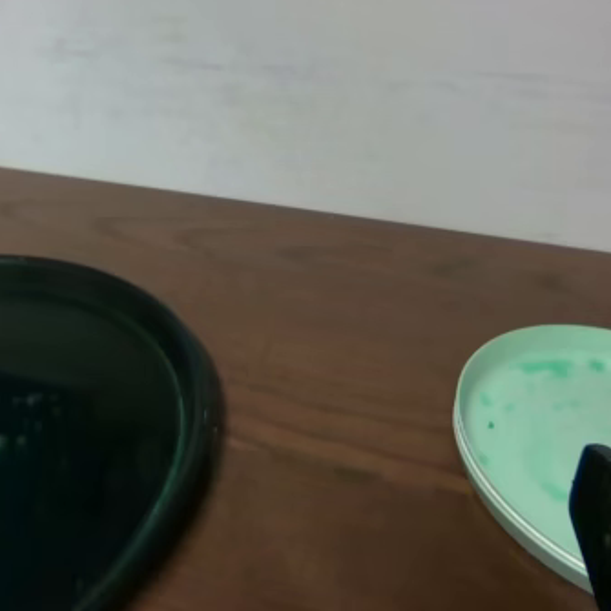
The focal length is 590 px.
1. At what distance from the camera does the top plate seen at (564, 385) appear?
Approximately 36.3 cm
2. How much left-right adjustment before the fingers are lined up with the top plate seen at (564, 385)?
Right by 18.0 cm
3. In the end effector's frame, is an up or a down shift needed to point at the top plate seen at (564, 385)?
Down
